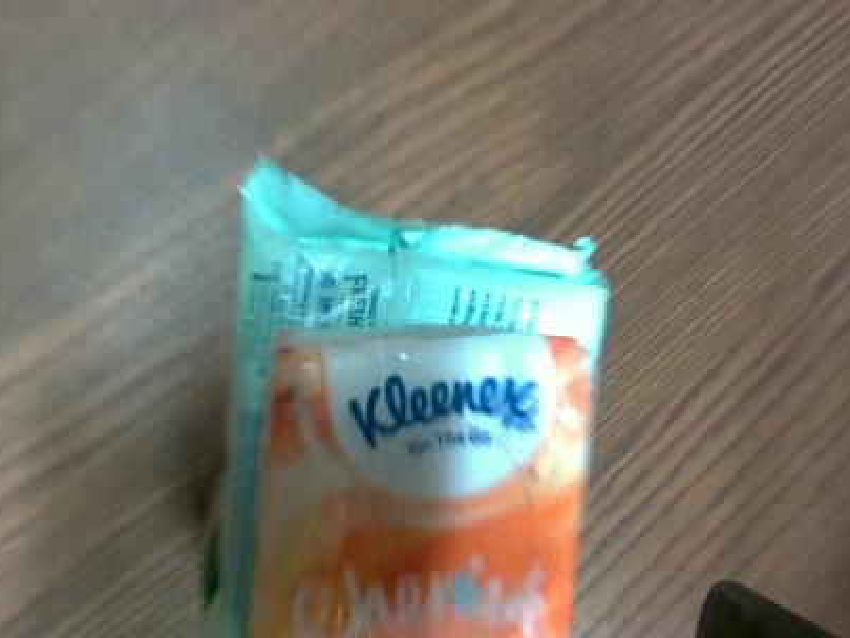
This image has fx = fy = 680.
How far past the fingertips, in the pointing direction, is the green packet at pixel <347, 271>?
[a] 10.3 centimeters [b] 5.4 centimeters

[b]

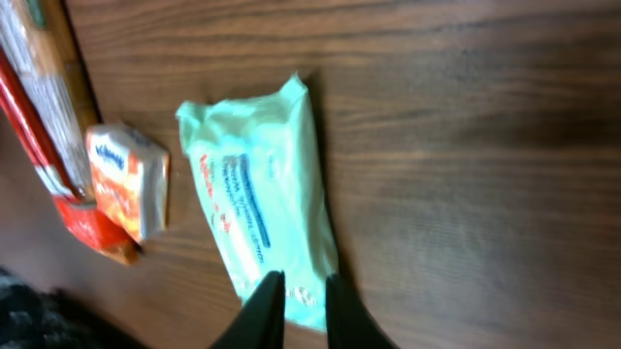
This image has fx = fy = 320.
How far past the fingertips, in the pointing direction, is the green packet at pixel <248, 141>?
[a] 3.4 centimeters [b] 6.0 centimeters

[b]

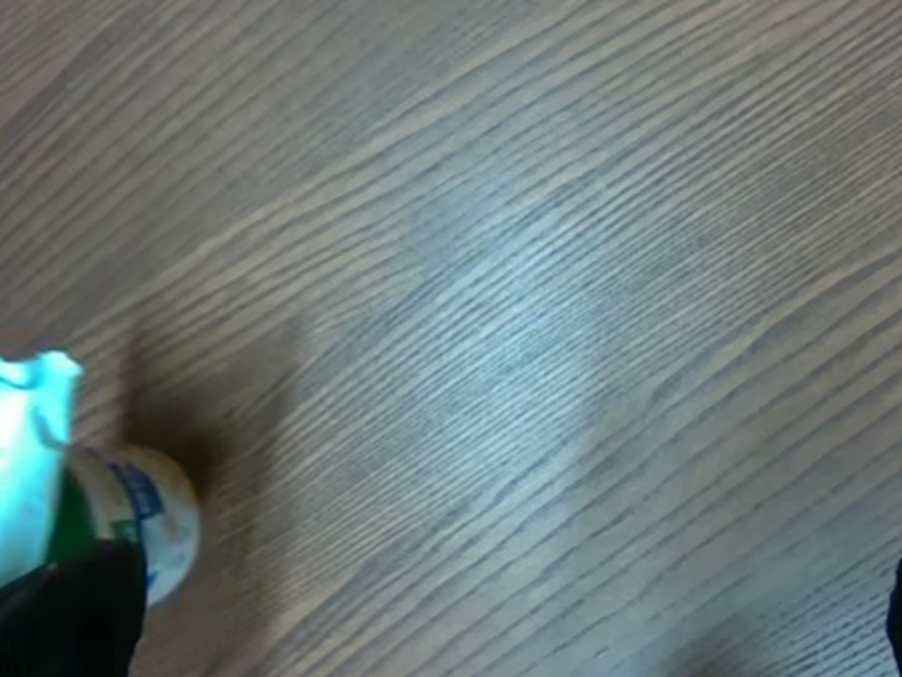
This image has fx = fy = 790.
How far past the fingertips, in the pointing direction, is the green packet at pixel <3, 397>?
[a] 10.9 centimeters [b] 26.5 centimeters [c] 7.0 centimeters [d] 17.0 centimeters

[a]

